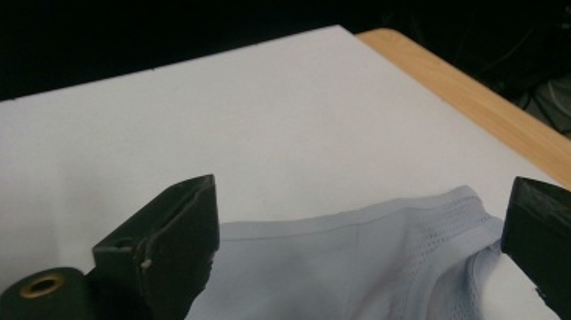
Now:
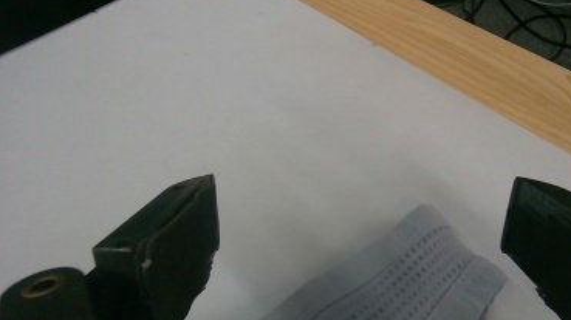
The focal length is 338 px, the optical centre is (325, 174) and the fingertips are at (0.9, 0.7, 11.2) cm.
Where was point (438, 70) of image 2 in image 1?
[483, 128]
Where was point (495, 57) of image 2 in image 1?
[527, 129]
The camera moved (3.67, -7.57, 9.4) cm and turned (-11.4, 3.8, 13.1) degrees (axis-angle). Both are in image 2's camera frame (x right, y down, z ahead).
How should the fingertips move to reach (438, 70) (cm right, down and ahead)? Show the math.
Match in image 1: (483, 128)
Lens distortion: small
Without the rotation = (483, 128) rotated by (11.4, -3.8, -13.1) degrees = (442, 25)
Shift in y = 25 - 70 = -45 px
Pixels from centre = 25 - 174 = -149 px
Depth = (focal length · move down - pixels from centre · move ahead) / shift = (338 · (-7.57) - (-149) · 9.4) / (-45) = (-2558.66 - (-1400.6)) / (-45) = -1158.06 / (-45) = 25.7 cm
Right of the camera = (x - centre x) · depth / focal length = (438 - 325) · 25.7 / 338 = 8.6 cm
Down from the camera = (y - centre y) · depth / focal length = (70 - 174) · 25.7 / 338 = -7.9 cm
Offset = (right, down, depth) - fingertips = (8.6, -7.9, 25.7) - (0.9, 0.7, 11.2) = (7.7, -8.6, 14.5) cm
Between the fingers? no
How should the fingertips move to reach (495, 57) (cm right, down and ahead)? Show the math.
Match in image 1: (527, 129)
Lens distortion: small
Without the rotation = (527, 129) rotated by (11.4, -3.8, -13.1) degrees = (486, 17)
Shift in y = 17 - 57 = -40 px
Pixels from centre = 17 - 174 = -157 px
Depth = (focal length · move down - pixels from centre · move ahead) / shift = (338 · (-7.57) - (-157) · 9.4) / (-40) = (-2558.66 - (-1475.8)) / (-40) = -1082.86 / (-40) = 27.1 cm
Right of the camera = (x - centre x) · depth / focal length = (495 - 325) · 27.1 / 338 = 13.6 cm
Down from the camera = (y - centre y) · depth / focal length = (57 - 174) · 27.1 / 338 = -9.4 cm
Offset = (right, down, depth) - fingertips = (13.6, -9.4, 27.1) - (0.9, 0.7, 11.2) = (12.7, -10.1, 15.9) cm
Between the fingers? no
